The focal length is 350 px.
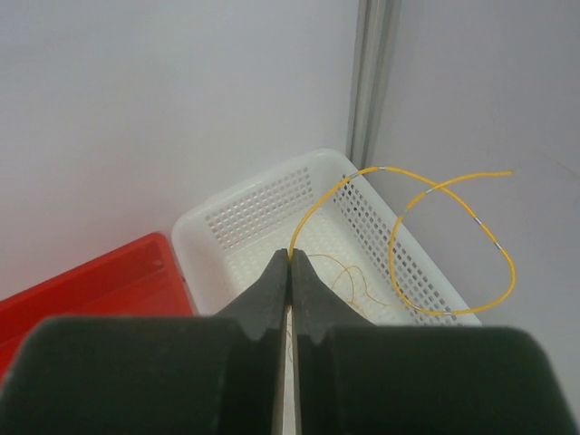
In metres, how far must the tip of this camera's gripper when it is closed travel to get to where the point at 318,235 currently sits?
0.431

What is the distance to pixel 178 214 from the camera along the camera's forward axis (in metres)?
0.504

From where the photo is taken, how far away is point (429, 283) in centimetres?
43.2

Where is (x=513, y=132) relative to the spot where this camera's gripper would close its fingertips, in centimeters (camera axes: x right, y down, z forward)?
(19.2, -9.3, 15.2)

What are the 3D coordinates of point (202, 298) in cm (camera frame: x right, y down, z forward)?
(-11.0, 9.6, 42.8)

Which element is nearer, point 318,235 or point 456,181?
point 456,181

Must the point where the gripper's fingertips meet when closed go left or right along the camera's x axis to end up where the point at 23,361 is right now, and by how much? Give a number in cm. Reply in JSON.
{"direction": "left", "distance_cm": 2.3}

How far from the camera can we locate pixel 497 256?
15.09 inches

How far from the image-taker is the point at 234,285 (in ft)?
1.762

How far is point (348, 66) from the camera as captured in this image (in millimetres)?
433

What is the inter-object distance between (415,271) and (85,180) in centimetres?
40.6

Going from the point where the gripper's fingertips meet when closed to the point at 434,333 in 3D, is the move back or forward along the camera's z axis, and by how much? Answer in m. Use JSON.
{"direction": "back", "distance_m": 0.117}

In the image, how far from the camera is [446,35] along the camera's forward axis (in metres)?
0.322

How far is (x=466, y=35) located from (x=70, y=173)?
16.06 inches

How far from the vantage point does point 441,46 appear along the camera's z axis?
0.332 metres

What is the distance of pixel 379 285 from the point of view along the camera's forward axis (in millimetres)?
522

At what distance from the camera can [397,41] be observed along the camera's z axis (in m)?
0.384

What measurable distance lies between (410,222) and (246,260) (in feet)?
0.845

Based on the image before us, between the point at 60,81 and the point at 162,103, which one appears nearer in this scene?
the point at 60,81

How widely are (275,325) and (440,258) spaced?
1.515 feet

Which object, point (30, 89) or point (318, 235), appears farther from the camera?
point (318, 235)

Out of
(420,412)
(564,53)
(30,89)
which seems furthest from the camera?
(30,89)

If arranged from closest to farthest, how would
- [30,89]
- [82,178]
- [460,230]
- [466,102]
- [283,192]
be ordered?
[30,89]
[466,102]
[82,178]
[460,230]
[283,192]

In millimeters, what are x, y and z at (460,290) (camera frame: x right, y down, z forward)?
(227, 95, 473)

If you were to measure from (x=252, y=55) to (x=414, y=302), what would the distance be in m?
0.362

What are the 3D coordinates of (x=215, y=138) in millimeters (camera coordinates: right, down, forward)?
(-93, -99, 425)

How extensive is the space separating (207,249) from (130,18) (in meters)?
0.304
